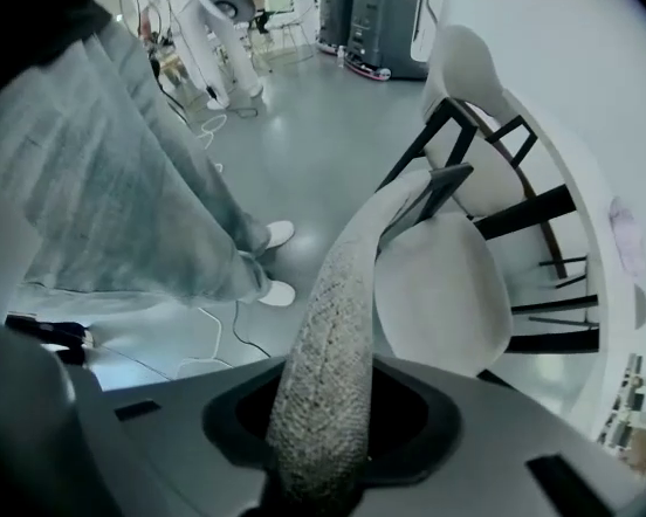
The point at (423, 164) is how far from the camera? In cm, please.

93.8 cm

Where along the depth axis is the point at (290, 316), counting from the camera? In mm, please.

745 mm

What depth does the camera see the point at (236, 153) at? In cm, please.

99.6 cm

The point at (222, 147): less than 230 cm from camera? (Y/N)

Y

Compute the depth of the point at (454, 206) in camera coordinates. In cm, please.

88.8 cm

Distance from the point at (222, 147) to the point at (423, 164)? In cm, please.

130.0 cm

